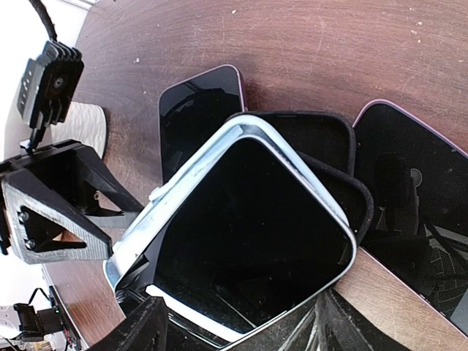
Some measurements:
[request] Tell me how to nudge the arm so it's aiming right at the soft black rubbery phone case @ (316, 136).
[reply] 0.039 m right and 0.055 m up
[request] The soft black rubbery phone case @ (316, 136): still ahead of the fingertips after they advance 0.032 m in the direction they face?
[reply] yes
